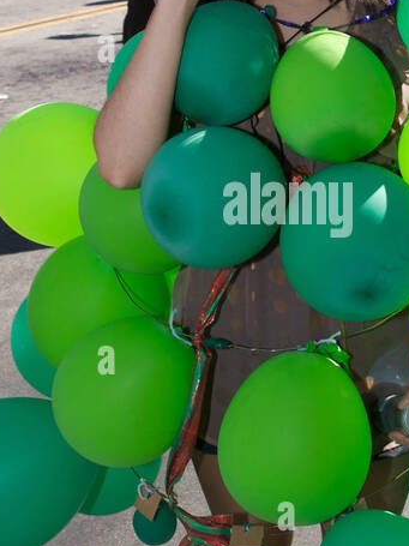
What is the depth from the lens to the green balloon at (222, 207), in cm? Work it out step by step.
Opposite edges: (139, 198), (286, 198)
True span across the line of sight ≈ 22.4 cm
Apparent span = 286 - 139 = 147 px
Focal length ≈ 1060 px
Distance = focal length * true span / apparent span = 1060 * 22.4 / 147 = 161.5 cm
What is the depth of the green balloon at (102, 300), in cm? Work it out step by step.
Opposite edges: (28, 332), (164, 273)
True span across the line of sight ≈ 28.2 cm
Apparent span = sqrt((164 - 28)^2 + (332 - 273)^2) = 148 px
Distance = focal length * true span / apparent span = 1060 * 28.2 / 148 = 202.0 cm
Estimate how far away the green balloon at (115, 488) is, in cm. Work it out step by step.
Opposite edges: (81, 512), (160, 460)
True span across the line of sight ≈ 19.1 cm
Apparent span = sqrt((160 - 81)^2 + (512 - 460)^2) = 95 px
Distance = focal length * true span / apparent span = 1060 * 19.1 / 95 = 213.1 cm
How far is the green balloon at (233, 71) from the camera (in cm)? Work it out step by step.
Opposite edges: (227, 0), (227, 127)
True span across the line of sight ≈ 20.4 cm
Apparent span = 127 - 0 = 127 px
Distance = focal length * true span / apparent span = 1060 * 20.4 / 127 = 170.3 cm
